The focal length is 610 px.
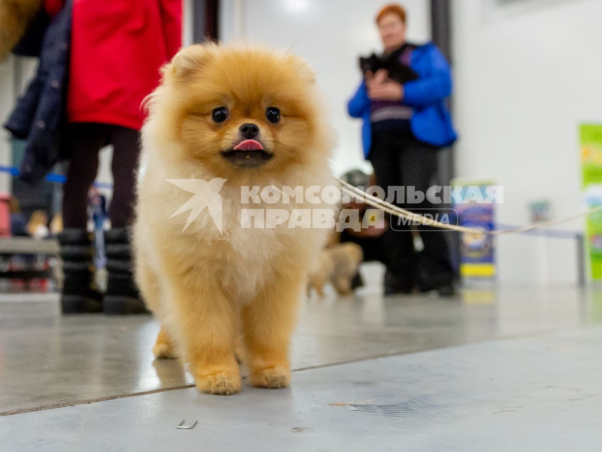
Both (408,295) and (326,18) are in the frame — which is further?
(326,18)

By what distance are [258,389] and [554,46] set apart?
7070mm

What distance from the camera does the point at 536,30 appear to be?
7180 mm

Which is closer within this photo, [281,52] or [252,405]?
[252,405]

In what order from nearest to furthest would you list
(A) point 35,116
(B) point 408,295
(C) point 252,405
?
(C) point 252,405, (A) point 35,116, (B) point 408,295

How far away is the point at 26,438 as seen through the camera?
2.79 ft

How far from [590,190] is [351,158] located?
3616mm

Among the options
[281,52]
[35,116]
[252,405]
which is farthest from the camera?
[35,116]

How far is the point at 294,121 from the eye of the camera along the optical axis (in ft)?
4.14

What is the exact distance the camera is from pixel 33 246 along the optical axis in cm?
674

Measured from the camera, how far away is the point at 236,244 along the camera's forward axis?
1.22m

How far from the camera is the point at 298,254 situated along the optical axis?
1.29 meters

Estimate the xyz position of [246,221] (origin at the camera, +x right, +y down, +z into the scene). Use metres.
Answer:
(-0.11, -0.01, 1.24)

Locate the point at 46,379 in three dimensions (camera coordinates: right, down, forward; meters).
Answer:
(-0.53, 0.32, 1.30)

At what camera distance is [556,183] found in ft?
23.2

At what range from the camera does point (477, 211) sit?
648 cm

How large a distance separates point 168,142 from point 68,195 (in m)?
1.64

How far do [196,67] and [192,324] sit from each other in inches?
20.6

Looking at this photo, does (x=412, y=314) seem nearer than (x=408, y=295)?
Yes

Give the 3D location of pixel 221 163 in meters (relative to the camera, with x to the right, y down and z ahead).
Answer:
(-0.16, -0.13, 1.24)

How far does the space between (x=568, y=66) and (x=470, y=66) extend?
122 cm

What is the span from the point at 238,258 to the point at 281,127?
0.28 meters

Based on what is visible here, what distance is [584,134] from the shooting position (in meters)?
6.03
